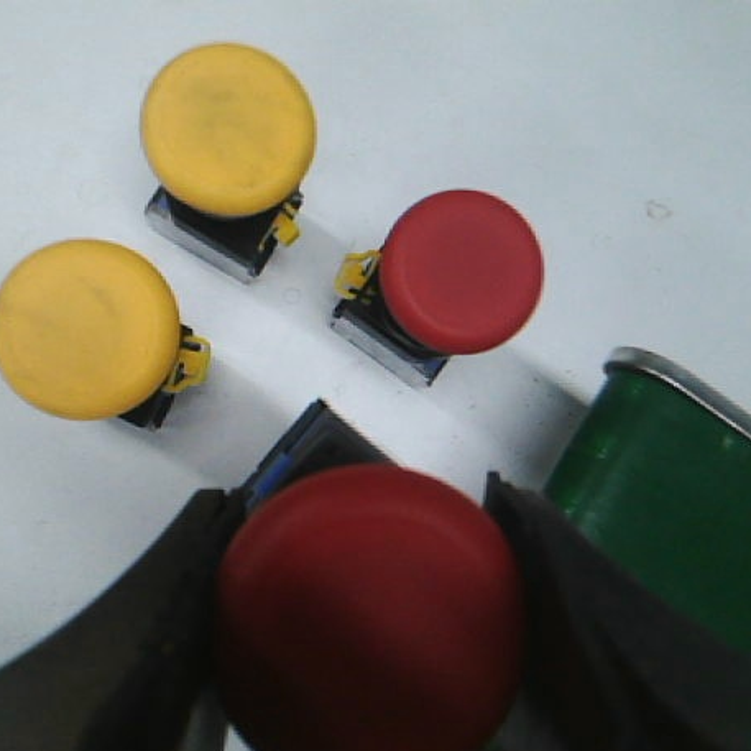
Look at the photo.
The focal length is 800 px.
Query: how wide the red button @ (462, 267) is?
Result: ~3.8 centimeters
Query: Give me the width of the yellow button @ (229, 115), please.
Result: ~3.7 centimeters
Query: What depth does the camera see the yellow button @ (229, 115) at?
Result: ~17.7 centimeters
